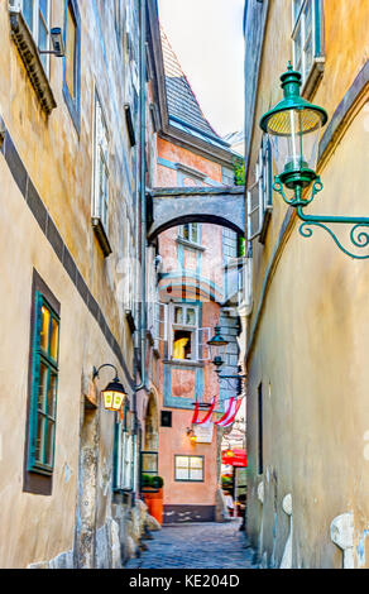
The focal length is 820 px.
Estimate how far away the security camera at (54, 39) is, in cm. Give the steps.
Opposite edges: (55, 26), (55, 57)
Actual size ≈ 22.4 cm
Apparent size = 57 - 26 = 31 px
Distance = focal length * actual size / apparent size = 820 * 22.4 / 31 = 592.5 cm
